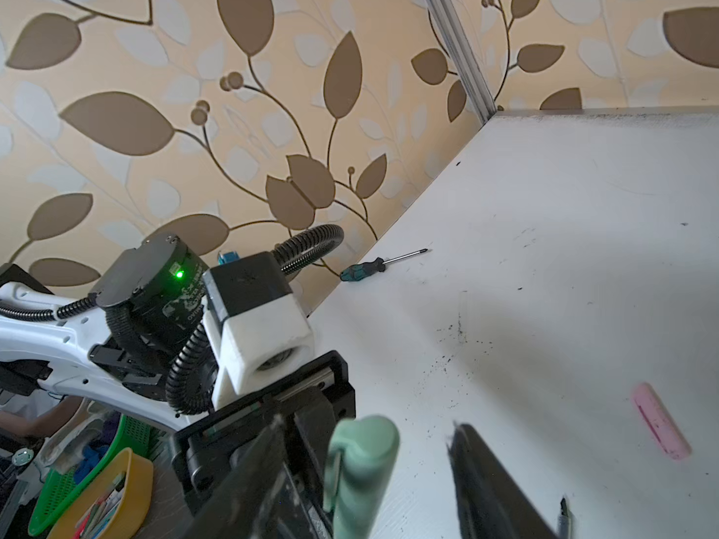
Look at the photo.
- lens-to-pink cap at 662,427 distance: 286 mm
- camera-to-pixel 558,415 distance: 342 mm
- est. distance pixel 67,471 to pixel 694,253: 1221 mm
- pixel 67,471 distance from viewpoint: 798 mm
